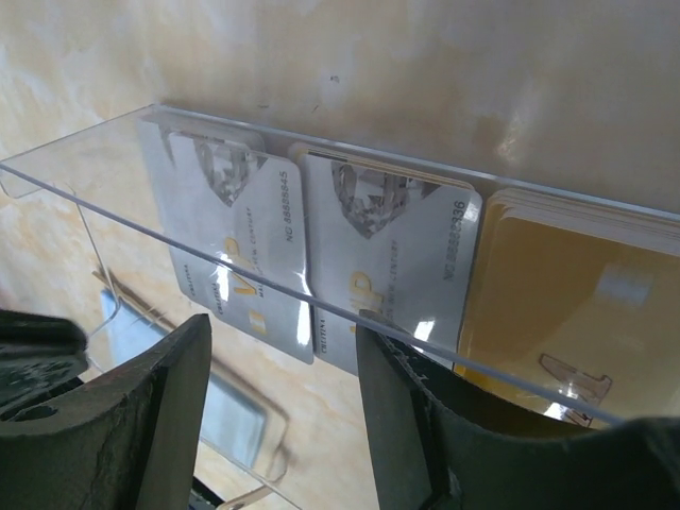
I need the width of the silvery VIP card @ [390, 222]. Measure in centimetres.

5.0 centimeters

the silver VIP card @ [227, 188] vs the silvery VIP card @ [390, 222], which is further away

the silver VIP card

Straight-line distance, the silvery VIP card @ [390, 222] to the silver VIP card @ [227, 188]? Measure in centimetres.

5.8 centimeters

